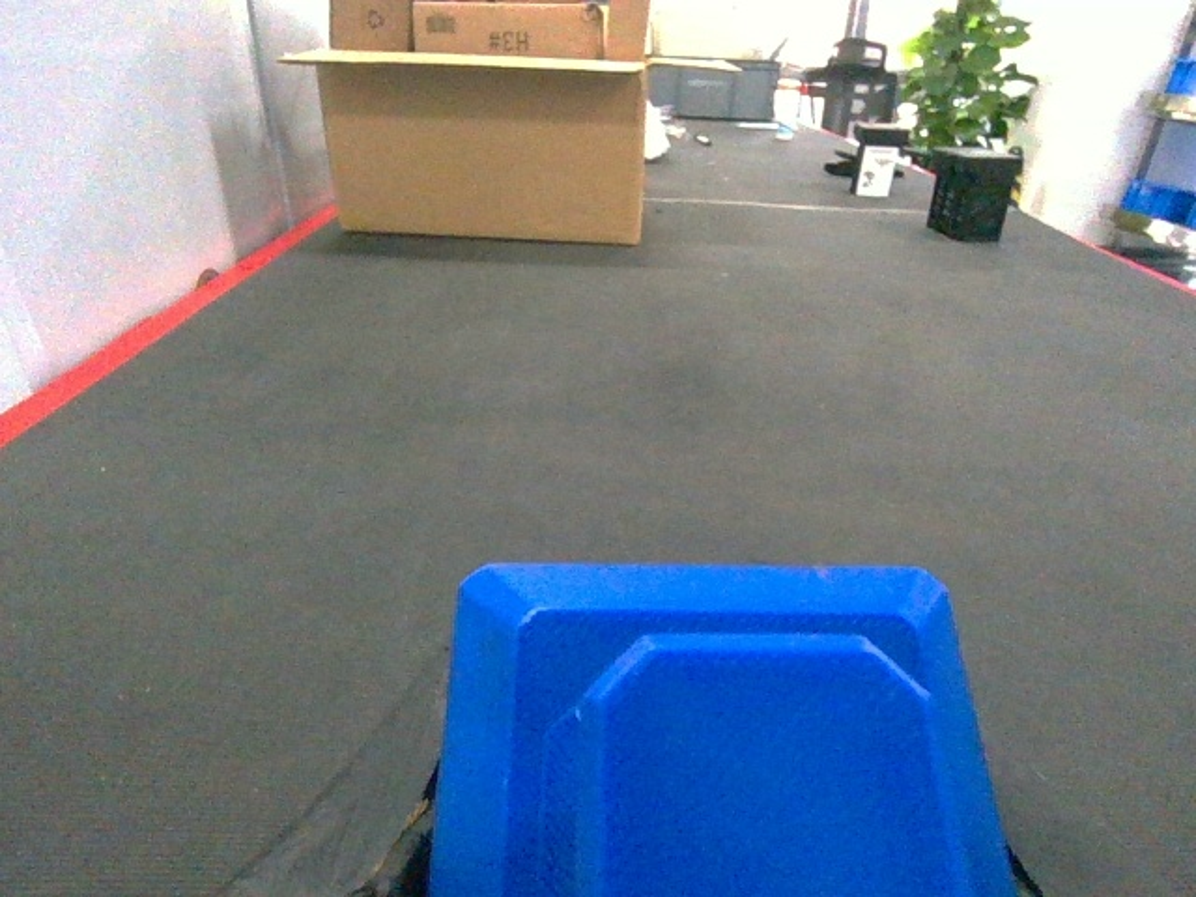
- the black bin at (974, 178)–the brown cardboard box at (509, 28) distance: 30.0 inches.
- gripper opening for the black bin at (974, 178): 4.7 inches.
